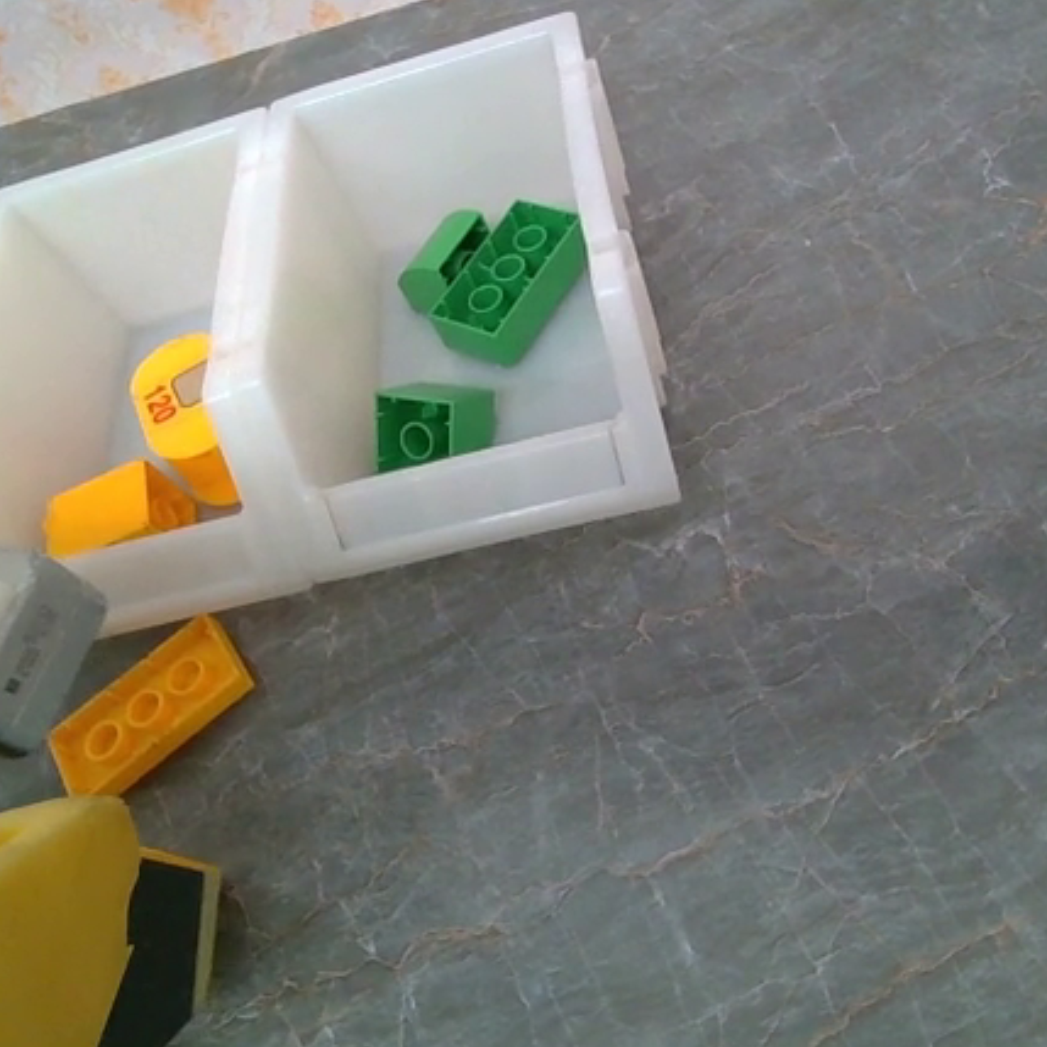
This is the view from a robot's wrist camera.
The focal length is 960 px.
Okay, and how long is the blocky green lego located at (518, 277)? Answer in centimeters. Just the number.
6.7

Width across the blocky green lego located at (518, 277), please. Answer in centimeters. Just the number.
3.8

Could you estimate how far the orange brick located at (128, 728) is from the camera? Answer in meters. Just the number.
0.310

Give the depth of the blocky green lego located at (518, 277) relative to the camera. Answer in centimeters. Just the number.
35.5

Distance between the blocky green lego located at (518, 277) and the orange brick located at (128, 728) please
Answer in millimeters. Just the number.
205

